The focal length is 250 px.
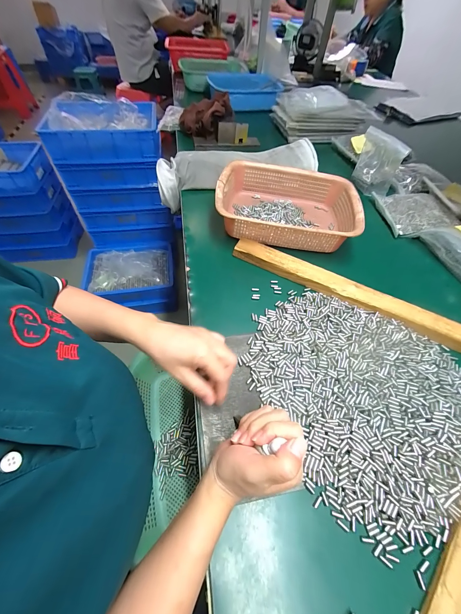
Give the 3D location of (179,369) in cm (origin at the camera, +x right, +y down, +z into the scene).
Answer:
(-6.0, 7.3, 29.2)

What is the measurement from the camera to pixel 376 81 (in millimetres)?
1258

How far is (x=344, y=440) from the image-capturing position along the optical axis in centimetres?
31.2

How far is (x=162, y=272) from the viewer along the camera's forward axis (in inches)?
47.32

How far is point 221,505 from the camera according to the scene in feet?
0.74

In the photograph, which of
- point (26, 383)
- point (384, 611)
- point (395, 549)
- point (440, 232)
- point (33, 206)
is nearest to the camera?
point (26, 383)

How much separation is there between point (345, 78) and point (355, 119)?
65.0 cm

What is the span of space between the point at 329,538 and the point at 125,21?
2672 mm

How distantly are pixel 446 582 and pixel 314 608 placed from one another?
131 millimetres

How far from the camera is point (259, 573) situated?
0.24 metres

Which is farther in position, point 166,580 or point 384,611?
point 384,611

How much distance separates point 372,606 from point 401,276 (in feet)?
1.89

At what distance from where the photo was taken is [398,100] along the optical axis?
45.94 inches

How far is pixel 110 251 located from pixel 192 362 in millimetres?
1129

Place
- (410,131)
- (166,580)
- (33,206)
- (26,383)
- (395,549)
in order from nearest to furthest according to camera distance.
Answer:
(26,383), (166,580), (395,549), (410,131), (33,206)

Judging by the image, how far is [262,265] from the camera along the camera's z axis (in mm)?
483

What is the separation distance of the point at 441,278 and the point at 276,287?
373mm

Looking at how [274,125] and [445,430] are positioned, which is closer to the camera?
[445,430]

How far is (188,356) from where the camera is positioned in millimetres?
285

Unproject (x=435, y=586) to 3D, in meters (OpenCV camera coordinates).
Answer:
(0.198, 0.271, 0.239)

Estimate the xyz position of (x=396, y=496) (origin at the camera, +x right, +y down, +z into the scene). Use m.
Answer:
(0.187, 0.214, 0.279)

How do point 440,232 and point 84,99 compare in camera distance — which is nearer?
point 440,232

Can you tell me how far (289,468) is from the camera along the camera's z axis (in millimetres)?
190
